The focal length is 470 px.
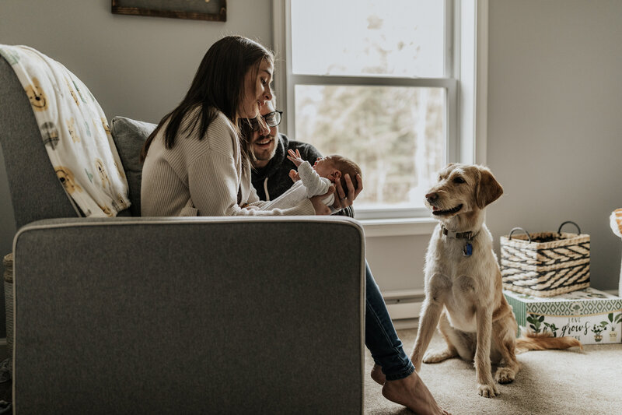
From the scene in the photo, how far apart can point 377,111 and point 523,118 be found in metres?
0.79

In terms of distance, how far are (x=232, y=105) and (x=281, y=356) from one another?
2.33 feet

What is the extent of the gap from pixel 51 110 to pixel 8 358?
123 cm

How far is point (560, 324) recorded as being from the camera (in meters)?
2.13

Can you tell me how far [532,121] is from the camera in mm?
2551

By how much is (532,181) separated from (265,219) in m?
2.04

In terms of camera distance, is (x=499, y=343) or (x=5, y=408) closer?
(x=5, y=408)

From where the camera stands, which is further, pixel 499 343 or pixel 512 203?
pixel 512 203

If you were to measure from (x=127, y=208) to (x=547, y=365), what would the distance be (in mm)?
1708

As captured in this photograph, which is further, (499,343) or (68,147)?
(499,343)

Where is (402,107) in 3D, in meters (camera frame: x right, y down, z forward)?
(0.49, -0.54, 2.54)

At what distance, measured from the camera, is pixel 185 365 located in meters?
0.98

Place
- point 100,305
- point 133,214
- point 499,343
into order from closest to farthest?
point 100,305 < point 133,214 < point 499,343

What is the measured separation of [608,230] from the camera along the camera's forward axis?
264 centimetres

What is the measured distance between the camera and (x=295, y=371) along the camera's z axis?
1.00 meters

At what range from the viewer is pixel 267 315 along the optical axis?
0.99 metres

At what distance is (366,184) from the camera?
2.55 meters

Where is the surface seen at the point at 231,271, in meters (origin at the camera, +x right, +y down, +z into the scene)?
(-0.17, 0.13, 0.98)

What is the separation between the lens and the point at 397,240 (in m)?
2.44

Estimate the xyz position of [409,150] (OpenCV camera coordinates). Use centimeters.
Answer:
(54, -31, 258)

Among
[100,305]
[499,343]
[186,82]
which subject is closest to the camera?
[100,305]

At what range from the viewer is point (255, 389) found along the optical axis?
1.00 metres

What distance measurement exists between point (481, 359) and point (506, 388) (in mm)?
153
